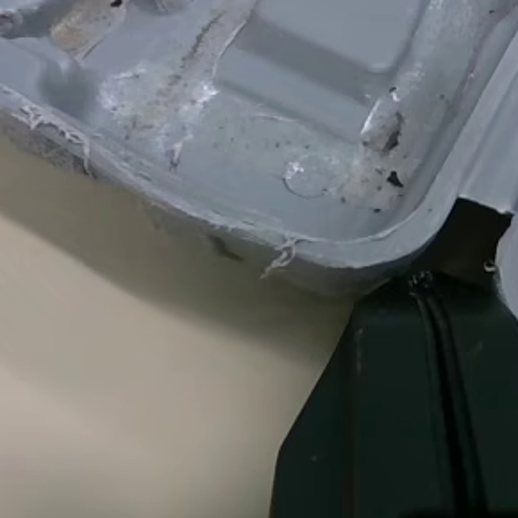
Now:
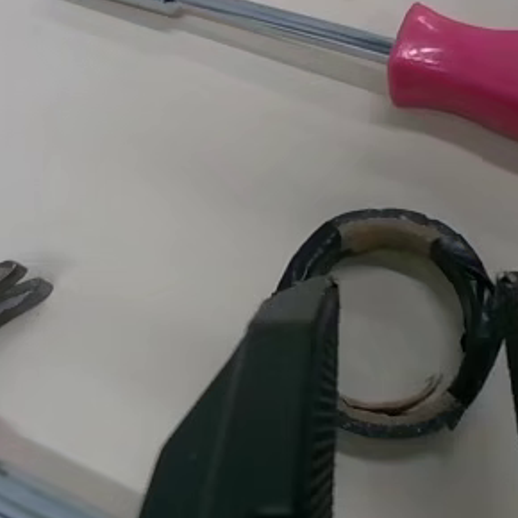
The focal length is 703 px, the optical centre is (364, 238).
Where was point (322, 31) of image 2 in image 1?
out of view
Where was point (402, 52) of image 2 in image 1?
out of view
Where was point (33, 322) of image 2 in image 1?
out of view
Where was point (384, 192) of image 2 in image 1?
out of view
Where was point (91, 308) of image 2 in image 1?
out of view
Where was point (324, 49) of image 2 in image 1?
out of view
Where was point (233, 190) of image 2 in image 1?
out of view
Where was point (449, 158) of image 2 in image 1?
out of view
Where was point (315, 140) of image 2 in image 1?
out of view
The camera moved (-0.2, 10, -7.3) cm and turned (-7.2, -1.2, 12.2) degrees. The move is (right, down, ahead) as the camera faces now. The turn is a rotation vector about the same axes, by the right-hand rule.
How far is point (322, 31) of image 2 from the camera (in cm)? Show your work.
Match in image 1: out of view, so can't triangulate
Depth ≈ 15.9 cm
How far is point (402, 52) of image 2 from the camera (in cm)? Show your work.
Match in image 1: out of view, so can't triangulate
Depth ≈ 14.0 cm
